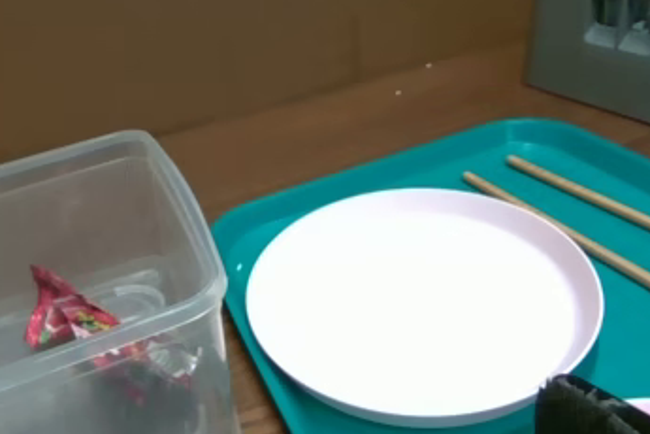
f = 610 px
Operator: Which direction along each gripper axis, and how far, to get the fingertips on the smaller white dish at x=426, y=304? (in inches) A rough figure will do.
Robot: right by 4, then down by 5, then forward by 8
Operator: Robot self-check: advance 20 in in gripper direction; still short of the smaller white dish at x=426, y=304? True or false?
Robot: false
